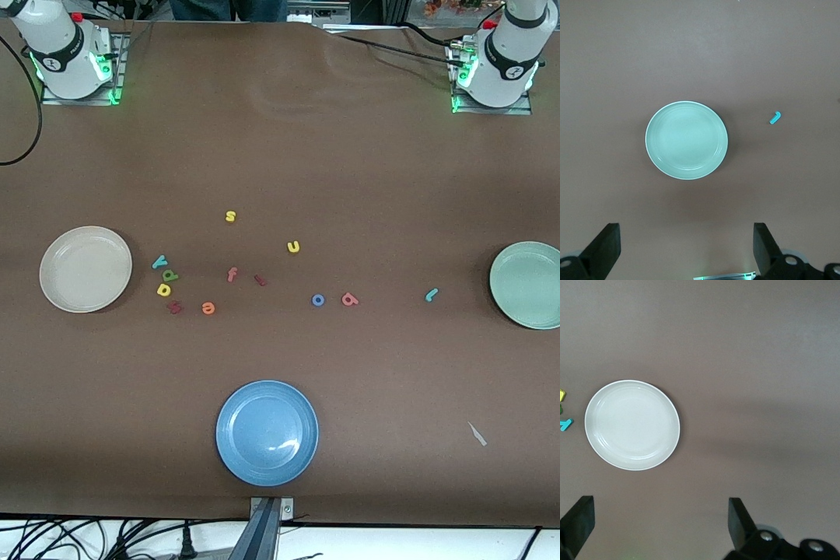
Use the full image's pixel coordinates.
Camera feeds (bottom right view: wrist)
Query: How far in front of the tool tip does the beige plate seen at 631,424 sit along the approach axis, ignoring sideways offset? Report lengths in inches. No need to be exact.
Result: roughly 13 in
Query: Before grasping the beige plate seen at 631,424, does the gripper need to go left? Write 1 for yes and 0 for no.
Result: 1
